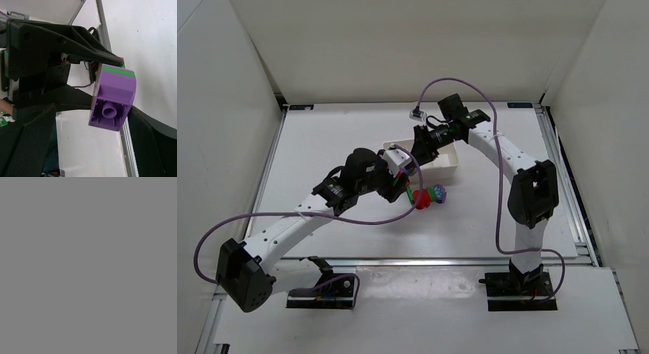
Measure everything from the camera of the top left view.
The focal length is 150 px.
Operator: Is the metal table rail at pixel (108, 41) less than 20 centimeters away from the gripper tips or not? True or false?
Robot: False
